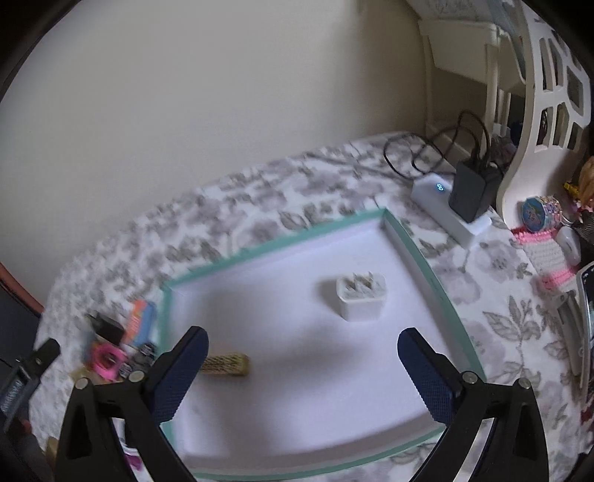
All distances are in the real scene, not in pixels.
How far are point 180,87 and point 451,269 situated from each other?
0.547m

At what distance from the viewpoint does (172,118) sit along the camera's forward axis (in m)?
0.351

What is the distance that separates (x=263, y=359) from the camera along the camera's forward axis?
0.669 ft

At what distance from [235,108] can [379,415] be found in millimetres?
526

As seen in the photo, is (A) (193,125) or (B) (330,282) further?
(A) (193,125)

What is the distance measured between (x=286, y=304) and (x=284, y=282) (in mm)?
28

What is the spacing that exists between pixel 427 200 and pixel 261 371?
27.8 centimetres

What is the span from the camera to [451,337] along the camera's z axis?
16.6 cm

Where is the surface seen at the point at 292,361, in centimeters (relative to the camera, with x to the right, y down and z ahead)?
(-0.8, 9.3, 19.7)

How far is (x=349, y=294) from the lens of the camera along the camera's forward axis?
0.592 feet

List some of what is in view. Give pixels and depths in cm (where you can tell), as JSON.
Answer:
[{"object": "white power bank", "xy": [451, 215], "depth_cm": 22.4}, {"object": "white plug adapter", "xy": [362, 298], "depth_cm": 17.6}, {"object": "teal-rimmed tray", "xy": [416, 254], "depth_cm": 20.8}, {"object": "white chair", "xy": [535, 122]}, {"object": "crochet mat", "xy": [550, 260]}, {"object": "black charger", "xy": [469, 194], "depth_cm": 18.6}]

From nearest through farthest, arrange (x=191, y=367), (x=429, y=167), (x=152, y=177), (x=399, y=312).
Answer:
1. (x=191, y=367)
2. (x=399, y=312)
3. (x=429, y=167)
4. (x=152, y=177)

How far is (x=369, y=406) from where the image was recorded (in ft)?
0.515

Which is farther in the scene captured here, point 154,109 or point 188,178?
point 188,178

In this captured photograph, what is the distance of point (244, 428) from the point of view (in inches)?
6.49

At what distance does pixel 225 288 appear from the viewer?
265 millimetres

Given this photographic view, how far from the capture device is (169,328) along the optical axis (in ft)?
0.762

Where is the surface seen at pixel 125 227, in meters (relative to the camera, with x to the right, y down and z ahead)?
(-0.462, -0.089, 0.464)
